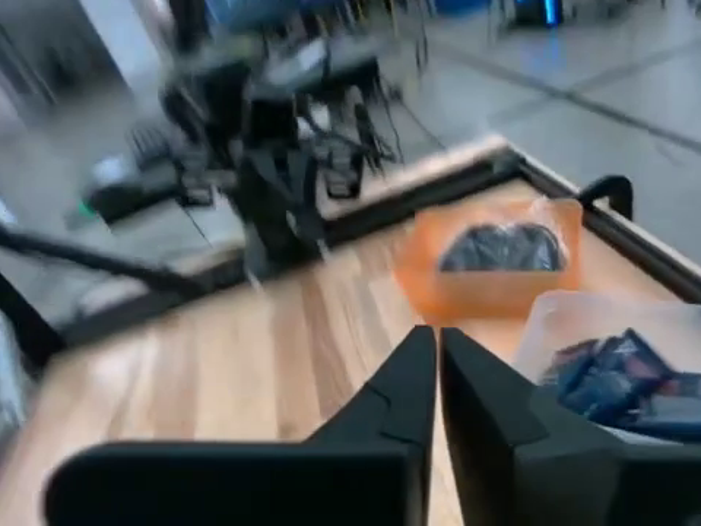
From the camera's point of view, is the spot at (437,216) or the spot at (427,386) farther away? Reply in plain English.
I'd go with the spot at (437,216).
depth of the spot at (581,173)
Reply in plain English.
233.5 centimetres, roughly.
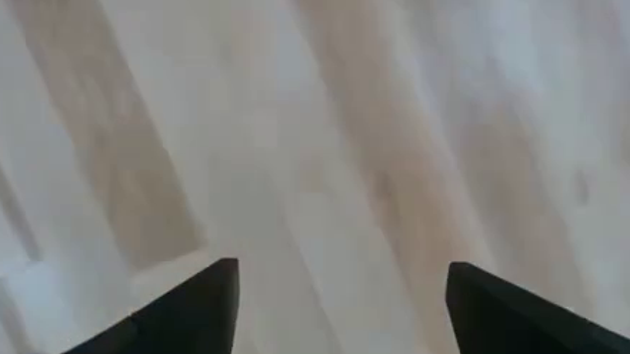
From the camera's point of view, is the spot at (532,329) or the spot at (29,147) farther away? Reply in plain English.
I'd go with the spot at (29,147).
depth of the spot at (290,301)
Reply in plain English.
23.8 centimetres, roughly.
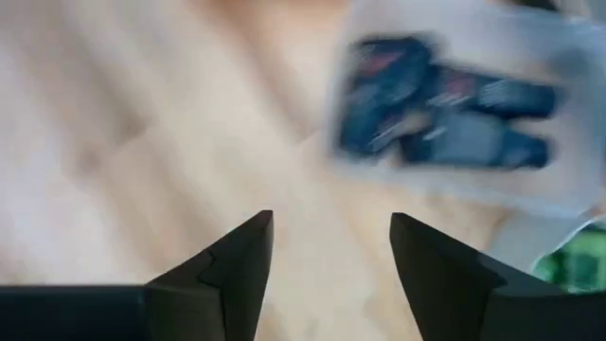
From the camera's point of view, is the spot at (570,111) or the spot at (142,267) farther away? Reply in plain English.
I'd go with the spot at (142,267).
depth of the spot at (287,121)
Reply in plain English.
27.0 centimetres, roughly.
